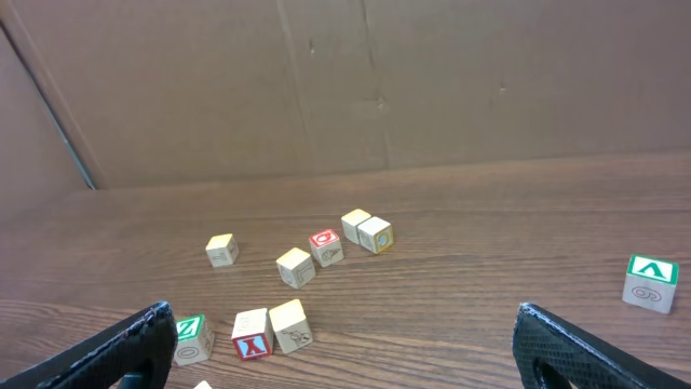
| pixel [554, 118] distance from viewpoint | 524 millimeters |
| pixel [153, 176] distance to camera | 869 millimeters |
| pixel [224, 281] distance from lens | 439 millimeters |
| nearer of pixel [339, 105] and pixel [114, 111] | pixel [339, 105] |
| pixel [382, 252] depth value | 424 millimeters |
| pixel [550, 193] depth (from camera) | 463 millimeters |
| distance from pixel [114, 111] to pixel [153, 176] | 171 millimeters |
| spatial distance pixel [339, 105] to pixel [550, 193] | 357 millimeters |
